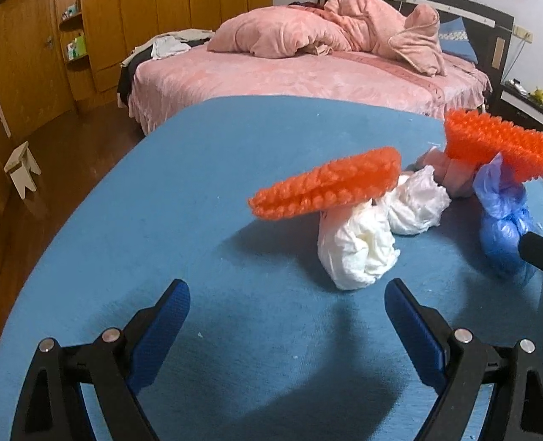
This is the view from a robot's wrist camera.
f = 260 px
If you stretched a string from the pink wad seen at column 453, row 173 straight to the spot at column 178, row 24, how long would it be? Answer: 308.8 centimeters
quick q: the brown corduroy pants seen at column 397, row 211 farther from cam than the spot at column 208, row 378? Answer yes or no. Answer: not found
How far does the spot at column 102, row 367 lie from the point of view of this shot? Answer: 5.2 centimeters
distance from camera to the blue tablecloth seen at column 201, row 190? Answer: 22.2 centimeters
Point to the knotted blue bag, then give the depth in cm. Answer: column 501, row 228, 13.0 centimeters
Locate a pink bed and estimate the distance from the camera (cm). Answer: column 307, row 76, 60.8 centimeters
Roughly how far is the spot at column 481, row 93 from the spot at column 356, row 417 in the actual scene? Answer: 173.5 centimeters
